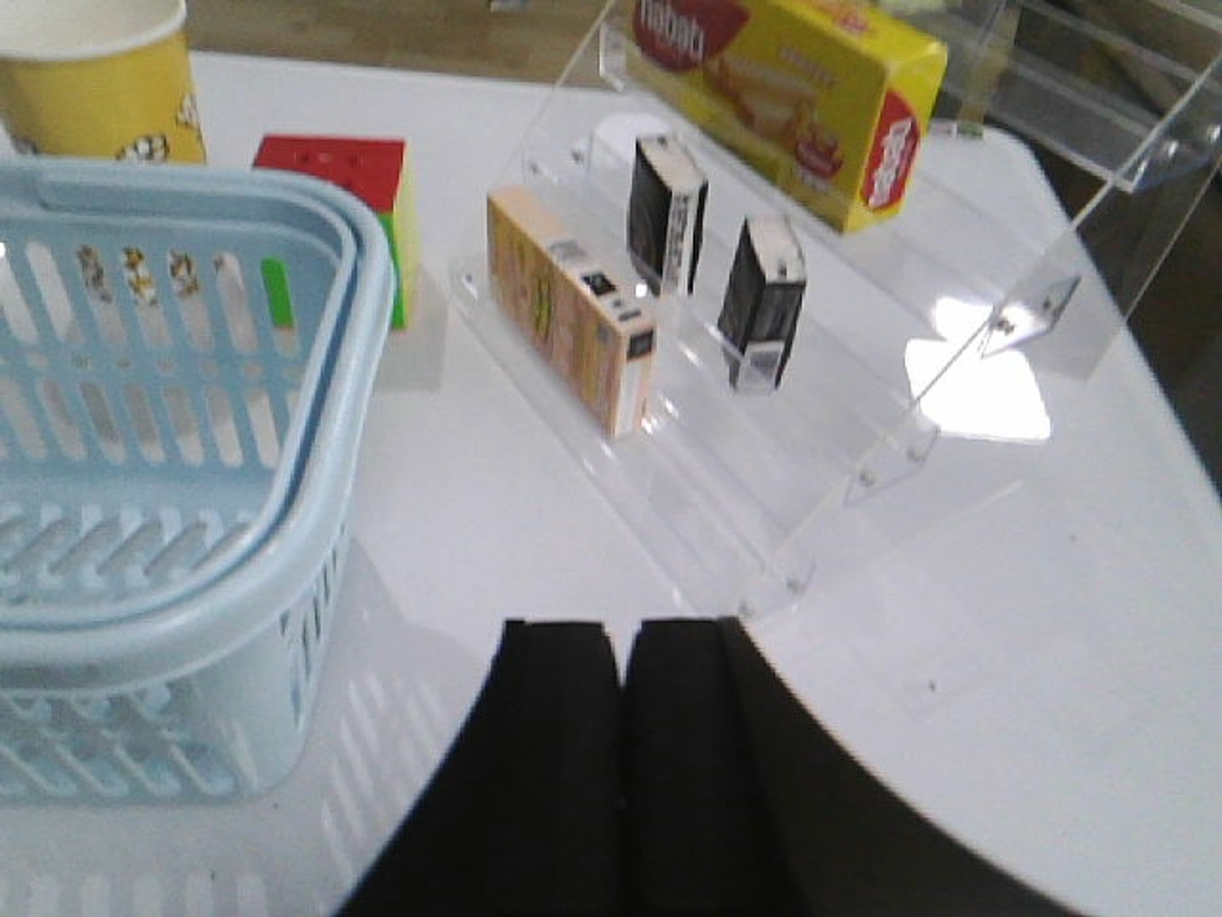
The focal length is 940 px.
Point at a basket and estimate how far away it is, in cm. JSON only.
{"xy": [167, 363], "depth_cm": 43.8}
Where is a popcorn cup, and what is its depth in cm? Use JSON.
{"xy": [96, 71], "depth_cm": 47.9}
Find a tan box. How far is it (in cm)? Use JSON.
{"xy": [596, 333], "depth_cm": 50.7}
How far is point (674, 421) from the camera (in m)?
0.56
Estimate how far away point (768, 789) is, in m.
0.08
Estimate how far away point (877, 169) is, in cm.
43.5
